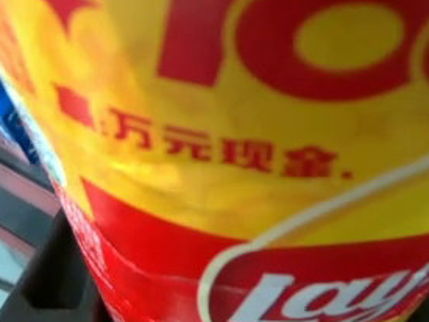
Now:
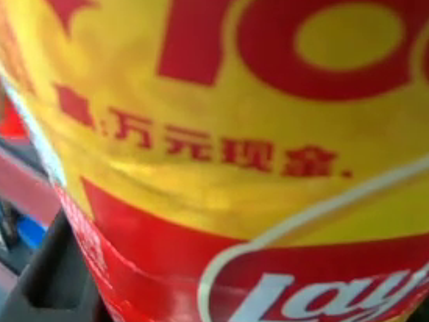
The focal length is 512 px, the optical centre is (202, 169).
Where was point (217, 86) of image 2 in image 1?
moved
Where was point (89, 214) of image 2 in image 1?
on the gripper
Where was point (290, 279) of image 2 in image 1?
on the gripper
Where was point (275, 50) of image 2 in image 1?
on the gripper
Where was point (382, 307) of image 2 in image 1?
on the gripper
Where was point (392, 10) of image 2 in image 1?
on the gripper
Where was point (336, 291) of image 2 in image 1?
on the gripper
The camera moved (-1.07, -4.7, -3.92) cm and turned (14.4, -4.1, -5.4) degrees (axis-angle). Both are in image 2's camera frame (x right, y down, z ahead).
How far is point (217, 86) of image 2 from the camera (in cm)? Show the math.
In image 1: it moved, so can't triangulate
Depth ≈ 4.1 cm
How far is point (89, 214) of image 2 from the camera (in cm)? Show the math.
In image 1: it moves with the camera, so can't triangulate
Depth ≈ 6.1 cm
